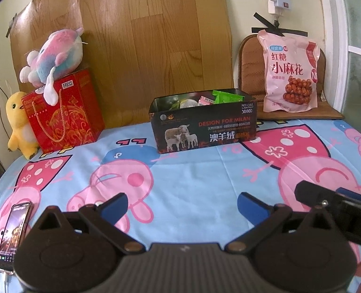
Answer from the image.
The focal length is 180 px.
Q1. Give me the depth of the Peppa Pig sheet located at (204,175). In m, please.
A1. 0.268 meters

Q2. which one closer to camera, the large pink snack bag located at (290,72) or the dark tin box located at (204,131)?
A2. the dark tin box

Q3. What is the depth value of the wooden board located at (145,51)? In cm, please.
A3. 42.2 centimeters

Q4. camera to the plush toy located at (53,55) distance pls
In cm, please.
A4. 28.3 centimeters

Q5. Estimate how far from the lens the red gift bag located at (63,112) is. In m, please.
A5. 0.379 meters

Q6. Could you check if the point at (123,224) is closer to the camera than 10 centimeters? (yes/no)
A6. no

